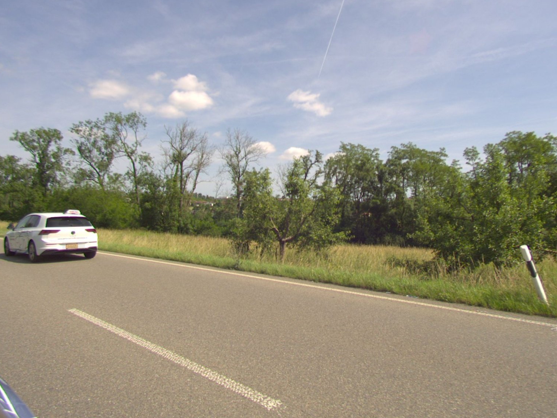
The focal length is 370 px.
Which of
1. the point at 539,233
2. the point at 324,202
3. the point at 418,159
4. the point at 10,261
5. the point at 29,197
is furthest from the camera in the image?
the point at 29,197

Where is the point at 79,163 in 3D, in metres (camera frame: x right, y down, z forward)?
(-35.34, -7.94, 66.95)

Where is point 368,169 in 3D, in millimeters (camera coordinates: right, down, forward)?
(12745, -5422, 51378)

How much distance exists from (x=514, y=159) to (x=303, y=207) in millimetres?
39407

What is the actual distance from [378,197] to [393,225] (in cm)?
666

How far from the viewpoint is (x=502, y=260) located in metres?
9.46

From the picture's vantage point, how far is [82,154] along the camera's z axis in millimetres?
68800

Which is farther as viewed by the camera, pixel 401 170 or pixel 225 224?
pixel 225 224

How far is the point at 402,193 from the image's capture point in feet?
162

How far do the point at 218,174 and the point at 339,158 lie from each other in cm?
1815

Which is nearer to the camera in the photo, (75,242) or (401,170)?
(75,242)

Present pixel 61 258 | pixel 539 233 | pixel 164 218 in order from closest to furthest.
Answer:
pixel 61 258 → pixel 539 233 → pixel 164 218

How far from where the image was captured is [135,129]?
60.4m

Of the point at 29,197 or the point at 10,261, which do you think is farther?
the point at 29,197

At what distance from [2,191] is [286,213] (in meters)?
76.9

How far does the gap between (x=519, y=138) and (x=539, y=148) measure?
237cm

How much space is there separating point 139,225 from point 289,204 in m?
43.8

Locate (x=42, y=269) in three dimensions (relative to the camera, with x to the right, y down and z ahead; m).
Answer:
(-6.07, 1.52, 9.73)

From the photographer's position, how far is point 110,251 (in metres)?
10.6

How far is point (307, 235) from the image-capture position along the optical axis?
15499mm

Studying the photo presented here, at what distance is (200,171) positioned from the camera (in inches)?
2594

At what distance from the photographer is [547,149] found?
46.5 m

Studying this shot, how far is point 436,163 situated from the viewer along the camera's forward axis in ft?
177
